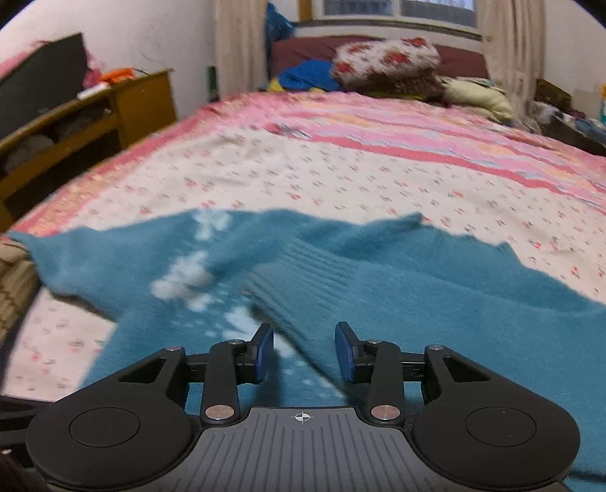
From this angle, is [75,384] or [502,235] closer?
[75,384]

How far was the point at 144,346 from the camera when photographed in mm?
163

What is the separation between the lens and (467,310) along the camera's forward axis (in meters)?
0.190

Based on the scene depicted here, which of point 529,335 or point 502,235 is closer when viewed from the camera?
point 529,335

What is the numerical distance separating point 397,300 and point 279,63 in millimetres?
2233

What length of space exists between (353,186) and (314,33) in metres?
2.102

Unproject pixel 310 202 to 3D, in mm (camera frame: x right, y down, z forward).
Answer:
(8, -73, 342)

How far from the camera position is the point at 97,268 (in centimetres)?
21.4

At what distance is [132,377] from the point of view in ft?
0.218

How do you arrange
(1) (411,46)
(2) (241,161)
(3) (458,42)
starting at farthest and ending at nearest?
(3) (458,42), (1) (411,46), (2) (241,161)

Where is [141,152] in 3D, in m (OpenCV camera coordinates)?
(-0.424, -0.286, 0.613)

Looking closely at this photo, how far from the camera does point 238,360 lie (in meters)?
0.090

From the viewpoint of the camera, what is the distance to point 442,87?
3.964ft

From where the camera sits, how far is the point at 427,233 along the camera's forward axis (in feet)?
0.873

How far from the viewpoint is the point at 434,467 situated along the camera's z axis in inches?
1.54

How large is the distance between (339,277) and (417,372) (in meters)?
0.139

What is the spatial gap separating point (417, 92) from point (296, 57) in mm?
985

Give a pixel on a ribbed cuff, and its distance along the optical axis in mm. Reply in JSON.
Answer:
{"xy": [299, 272], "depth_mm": 225}
